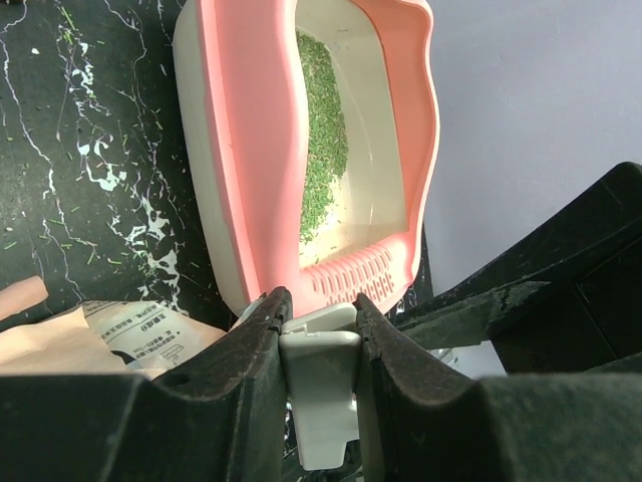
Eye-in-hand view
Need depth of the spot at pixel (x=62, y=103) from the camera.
Approximately 32.7 centimeters.
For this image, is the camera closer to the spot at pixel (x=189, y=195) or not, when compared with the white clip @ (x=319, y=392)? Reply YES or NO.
NO
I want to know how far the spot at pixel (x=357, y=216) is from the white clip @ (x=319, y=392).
About 48.7 centimeters.
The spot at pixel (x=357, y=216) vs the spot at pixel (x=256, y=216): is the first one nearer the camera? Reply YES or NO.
NO
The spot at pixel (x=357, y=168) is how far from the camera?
The depth is 57.9 centimeters.
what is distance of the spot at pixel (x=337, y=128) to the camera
About 56.6 centimeters from the camera.
